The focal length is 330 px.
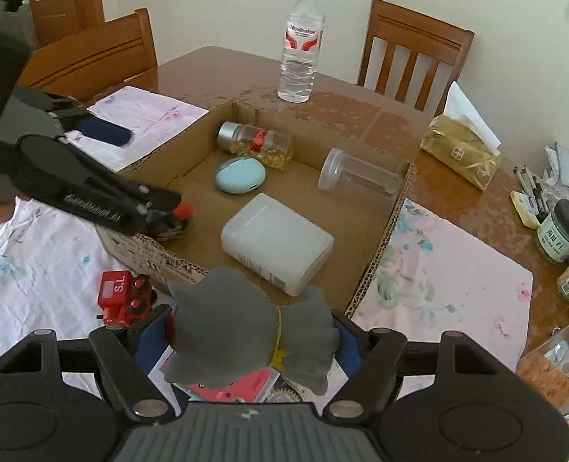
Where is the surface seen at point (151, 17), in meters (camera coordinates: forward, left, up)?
(1.451, 0.702, 1.197)

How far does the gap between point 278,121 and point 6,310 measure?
1.288 feet

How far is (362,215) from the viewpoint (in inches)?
14.84

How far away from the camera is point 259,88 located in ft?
1.936

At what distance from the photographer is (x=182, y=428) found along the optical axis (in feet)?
0.159

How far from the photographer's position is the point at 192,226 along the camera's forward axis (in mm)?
337

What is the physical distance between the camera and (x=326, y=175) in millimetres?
360

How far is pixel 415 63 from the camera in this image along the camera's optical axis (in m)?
1.037

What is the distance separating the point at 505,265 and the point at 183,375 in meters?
0.420

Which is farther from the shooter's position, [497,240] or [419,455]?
[497,240]

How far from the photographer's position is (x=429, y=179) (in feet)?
1.534

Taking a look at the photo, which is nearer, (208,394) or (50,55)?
(208,394)

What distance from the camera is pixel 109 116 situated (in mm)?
482

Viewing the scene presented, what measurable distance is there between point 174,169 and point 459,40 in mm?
1092

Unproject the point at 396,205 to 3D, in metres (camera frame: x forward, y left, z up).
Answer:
(0.323, -0.115, 0.026)

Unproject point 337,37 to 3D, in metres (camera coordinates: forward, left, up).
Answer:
(1.155, -0.231, 0.771)

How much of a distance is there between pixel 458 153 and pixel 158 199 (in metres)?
0.453

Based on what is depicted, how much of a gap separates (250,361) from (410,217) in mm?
342

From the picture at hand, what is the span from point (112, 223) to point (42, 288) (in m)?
0.203

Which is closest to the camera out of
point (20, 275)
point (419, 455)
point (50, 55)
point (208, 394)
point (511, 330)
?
point (419, 455)

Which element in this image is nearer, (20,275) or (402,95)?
(20,275)

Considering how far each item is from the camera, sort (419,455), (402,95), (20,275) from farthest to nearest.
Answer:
(402,95)
(20,275)
(419,455)

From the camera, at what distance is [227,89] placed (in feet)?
1.892
